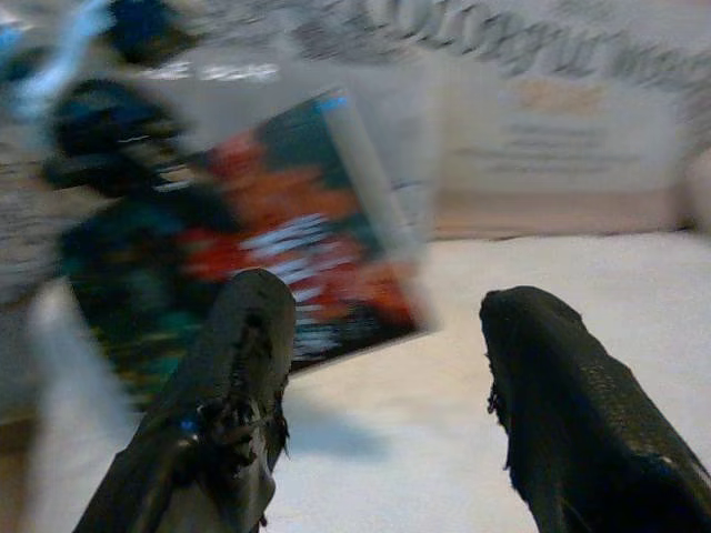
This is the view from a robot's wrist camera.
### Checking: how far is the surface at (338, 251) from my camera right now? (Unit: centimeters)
29.8

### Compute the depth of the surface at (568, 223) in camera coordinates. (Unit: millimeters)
855

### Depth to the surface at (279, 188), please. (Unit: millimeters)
291

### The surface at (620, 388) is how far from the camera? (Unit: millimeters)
65

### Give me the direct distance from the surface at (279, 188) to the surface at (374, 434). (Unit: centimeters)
21.8

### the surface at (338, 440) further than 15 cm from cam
yes

